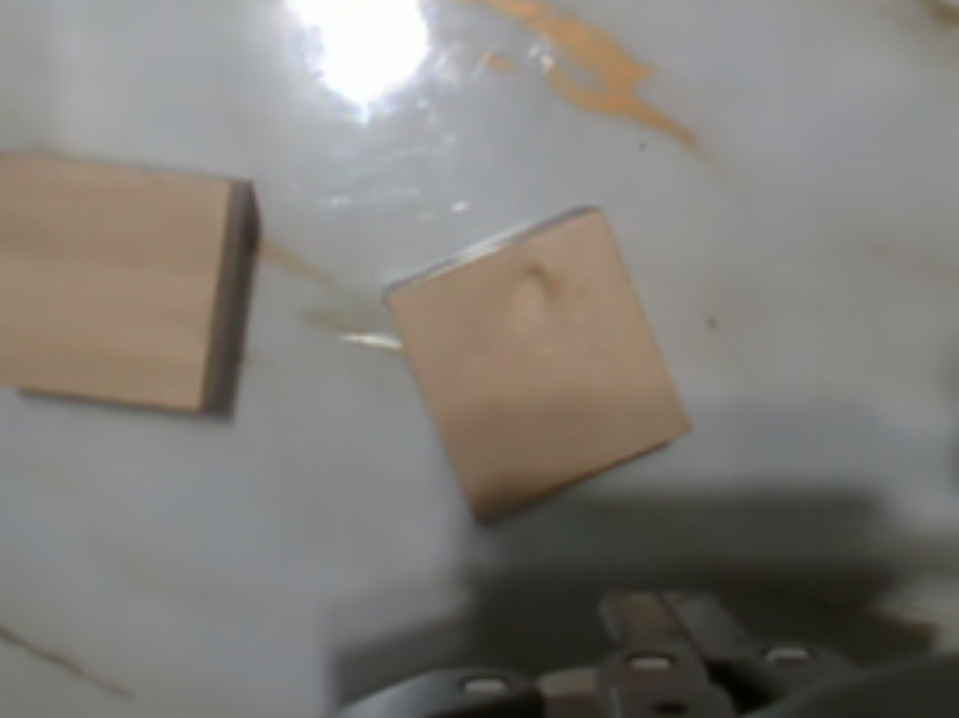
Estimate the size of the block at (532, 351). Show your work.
True size: about 5.1 cm
Opposite edges: (487, 246), (587, 478)
Size in the image = sqrt((587 - 487)^2 + (478 - 246)^2) = 253 px
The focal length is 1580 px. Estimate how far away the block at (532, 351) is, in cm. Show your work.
Distance = focal length * true size / size in the image = 1580 * 5.1 / 253 = 31.8 cm
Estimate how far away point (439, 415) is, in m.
0.323
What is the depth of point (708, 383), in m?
0.370
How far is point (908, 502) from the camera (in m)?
0.371
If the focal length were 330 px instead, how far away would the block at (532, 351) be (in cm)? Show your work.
Distance = focal length * true size / size in the image = 330 * 5.1 / 253 = 6.7 cm
